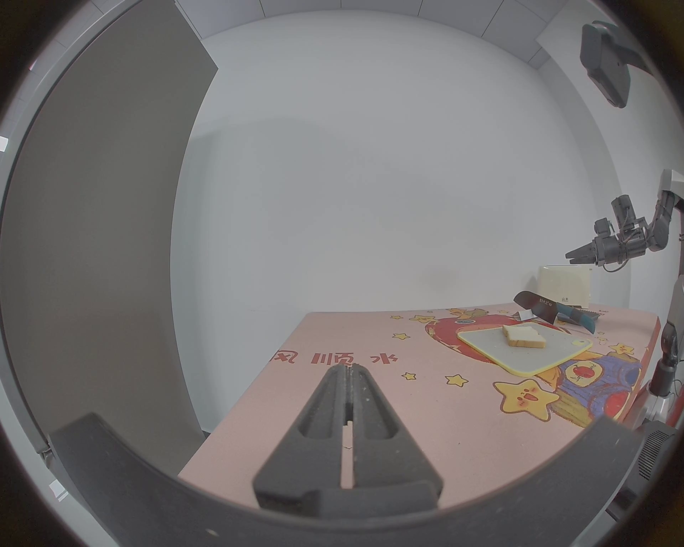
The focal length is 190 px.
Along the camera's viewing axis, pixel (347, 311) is 611 mm out.
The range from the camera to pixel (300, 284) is 610 mm.
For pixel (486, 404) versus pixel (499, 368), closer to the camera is pixel (486, 404).
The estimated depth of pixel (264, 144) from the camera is 600 mm.
